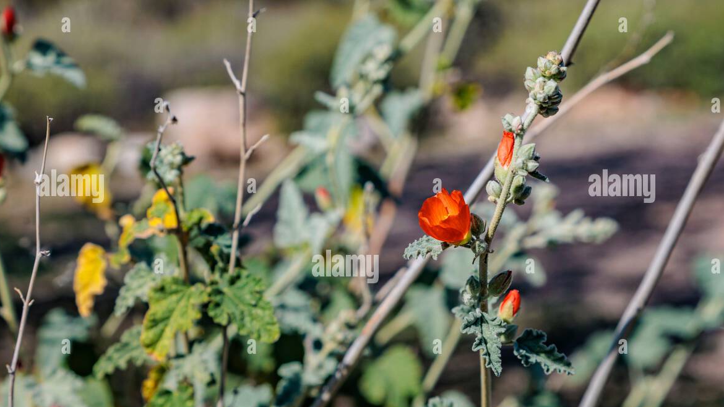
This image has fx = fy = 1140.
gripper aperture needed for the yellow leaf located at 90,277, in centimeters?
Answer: Approximately 2.1 centimeters.
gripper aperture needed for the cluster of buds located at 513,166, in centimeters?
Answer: Approximately 2.2 centimeters.
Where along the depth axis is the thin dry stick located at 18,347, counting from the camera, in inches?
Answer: That's 24.6 inches.
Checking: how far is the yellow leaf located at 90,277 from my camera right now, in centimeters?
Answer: About 73.0 centimeters from the camera.
